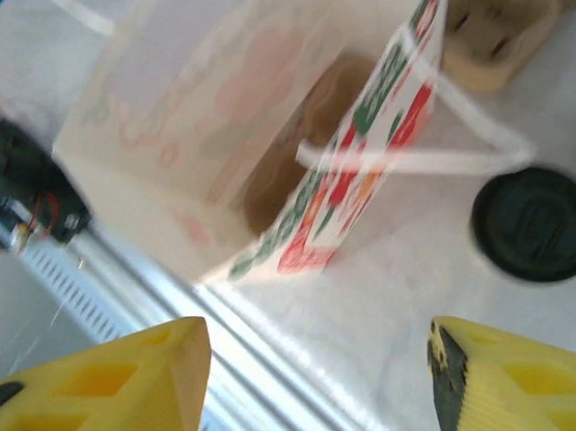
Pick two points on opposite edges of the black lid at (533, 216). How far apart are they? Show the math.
Real size ~ 8.0 cm
Edges: (521, 171), (552, 281)
Apparent size = sqrt((552 - 521)**2 + (281 - 171)**2) = 114 px
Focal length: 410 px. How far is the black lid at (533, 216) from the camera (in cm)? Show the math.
Distance = focal length * real size / apparent size = 410 * 8.0 / 114 = 28.8 cm
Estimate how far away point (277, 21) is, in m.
0.309
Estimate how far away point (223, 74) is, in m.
0.291
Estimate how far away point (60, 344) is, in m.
0.480
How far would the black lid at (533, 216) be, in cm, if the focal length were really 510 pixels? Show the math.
Distance = focal length * real size / apparent size = 510 * 8.0 / 114 = 35.8 cm
